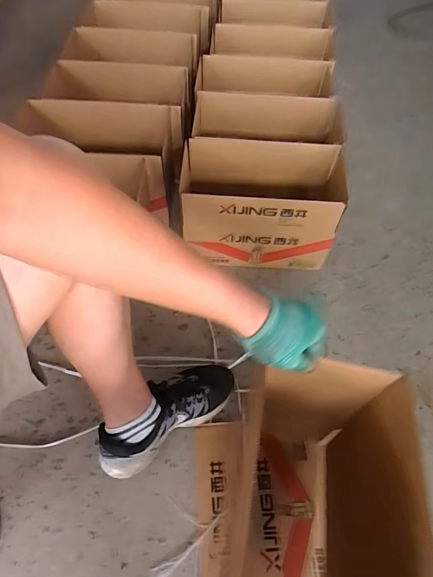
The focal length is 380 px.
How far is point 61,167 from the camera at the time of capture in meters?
0.301

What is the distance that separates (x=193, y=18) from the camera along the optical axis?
125.0 cm

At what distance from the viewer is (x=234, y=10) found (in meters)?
1.320

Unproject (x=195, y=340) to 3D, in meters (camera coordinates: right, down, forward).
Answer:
(-0.046, 0.119, 0.833)

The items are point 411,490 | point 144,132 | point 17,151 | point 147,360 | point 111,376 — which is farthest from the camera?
point 144,132

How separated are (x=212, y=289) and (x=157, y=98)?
2.847ft

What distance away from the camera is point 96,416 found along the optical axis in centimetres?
72.7

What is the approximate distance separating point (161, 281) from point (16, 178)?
0.135 meters

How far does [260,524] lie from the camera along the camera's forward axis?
627mm

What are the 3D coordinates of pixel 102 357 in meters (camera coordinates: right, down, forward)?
(-0.156, 0.097, 0.512)

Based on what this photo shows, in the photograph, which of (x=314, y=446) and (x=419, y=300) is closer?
(x=314, y=446)

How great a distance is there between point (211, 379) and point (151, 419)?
0.550 feet

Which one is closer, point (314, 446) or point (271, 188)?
point (314, 446)

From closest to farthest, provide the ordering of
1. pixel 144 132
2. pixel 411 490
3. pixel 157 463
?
pixel 411 490 < pixel 157 463 < pixel 144 132

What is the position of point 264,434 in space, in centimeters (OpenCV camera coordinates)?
(9.1, 28.2, 70.1)

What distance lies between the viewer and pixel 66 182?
0.300 meters

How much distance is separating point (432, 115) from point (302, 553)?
1467mm

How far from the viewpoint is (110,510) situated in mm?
631

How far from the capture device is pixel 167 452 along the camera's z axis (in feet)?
2.277

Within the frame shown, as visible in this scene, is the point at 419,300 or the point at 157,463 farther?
the point at 419,300

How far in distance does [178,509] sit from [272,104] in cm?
93.7

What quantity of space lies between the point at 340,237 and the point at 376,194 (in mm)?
208

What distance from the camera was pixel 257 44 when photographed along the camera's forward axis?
1.208 meters
